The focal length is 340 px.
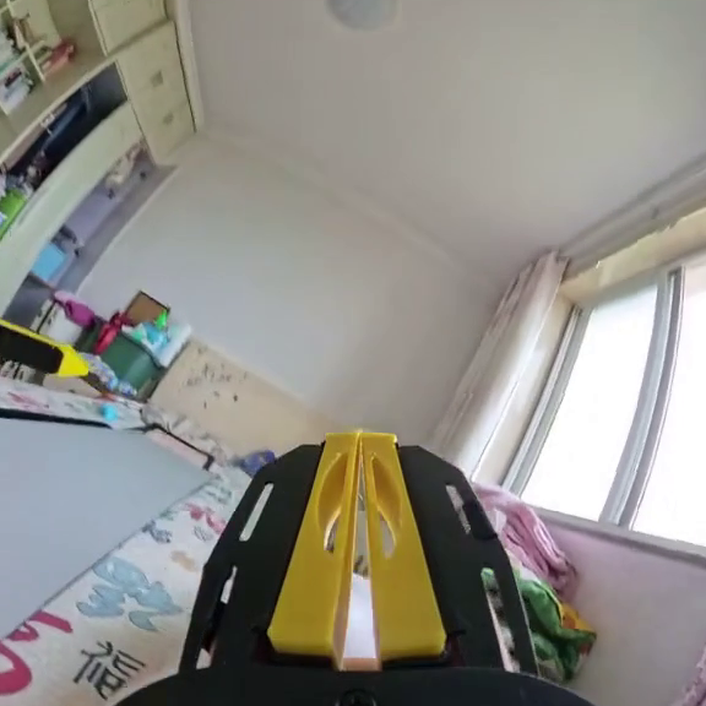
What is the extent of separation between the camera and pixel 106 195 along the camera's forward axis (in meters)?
2.965

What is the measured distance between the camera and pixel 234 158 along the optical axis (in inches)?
135.67

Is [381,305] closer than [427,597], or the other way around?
[427,597]

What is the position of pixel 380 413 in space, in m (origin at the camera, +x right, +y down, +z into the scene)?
(0.244, 0.530, 3.031)

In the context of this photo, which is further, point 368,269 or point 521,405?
point 368,269

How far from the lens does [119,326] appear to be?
94.45 inches

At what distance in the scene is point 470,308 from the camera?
3524mm

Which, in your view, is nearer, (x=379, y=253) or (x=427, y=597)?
(x=427, y=597)

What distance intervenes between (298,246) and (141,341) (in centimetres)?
166.1

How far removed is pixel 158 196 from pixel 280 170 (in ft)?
4.159

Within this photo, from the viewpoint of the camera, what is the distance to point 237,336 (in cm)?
296.3

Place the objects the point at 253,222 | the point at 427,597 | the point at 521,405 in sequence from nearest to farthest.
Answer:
the point at 427,597 < the point at 521,405 < the point at 253,222

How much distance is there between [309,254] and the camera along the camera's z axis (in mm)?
3313

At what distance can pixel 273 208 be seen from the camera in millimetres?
3377

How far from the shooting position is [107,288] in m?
2.801

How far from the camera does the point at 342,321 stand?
10.459ft

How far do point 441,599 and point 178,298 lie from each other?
3.340 meters

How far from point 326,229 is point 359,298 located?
0.804 m

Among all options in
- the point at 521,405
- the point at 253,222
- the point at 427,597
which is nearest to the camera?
the point at 427,597

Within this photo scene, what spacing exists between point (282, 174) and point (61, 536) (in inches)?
150.29

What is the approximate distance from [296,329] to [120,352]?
4.836 feet

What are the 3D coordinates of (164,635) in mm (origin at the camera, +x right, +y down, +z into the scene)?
(-300, 407, 360)

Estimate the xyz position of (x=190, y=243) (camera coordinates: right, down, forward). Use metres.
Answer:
(-1.519, -1.098, 3.093)
